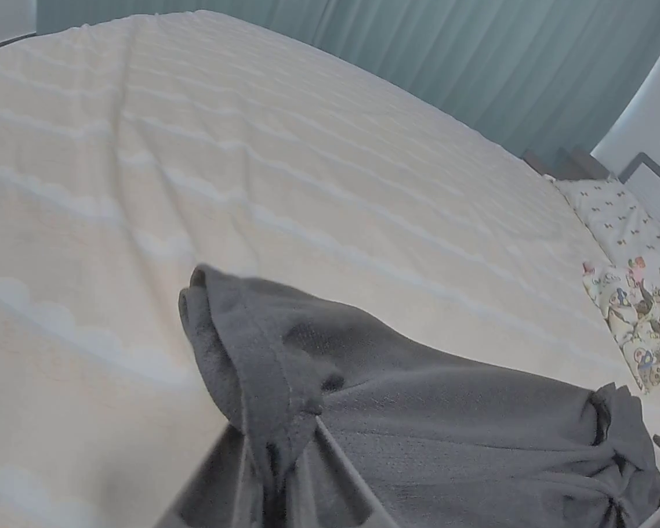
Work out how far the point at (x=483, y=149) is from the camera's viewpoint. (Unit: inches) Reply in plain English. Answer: Roughly 35.2 inches from the viewpoint.
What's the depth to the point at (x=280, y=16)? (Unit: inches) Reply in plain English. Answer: The depth is 43.4 inches.
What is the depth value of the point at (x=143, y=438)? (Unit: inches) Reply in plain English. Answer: About 4.1 inches.
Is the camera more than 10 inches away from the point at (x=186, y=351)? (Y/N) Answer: N
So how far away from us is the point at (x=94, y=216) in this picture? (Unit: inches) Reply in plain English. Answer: About 6.1 inches from the camera.
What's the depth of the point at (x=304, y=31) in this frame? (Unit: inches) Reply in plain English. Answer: I'd say 45.3 inches.
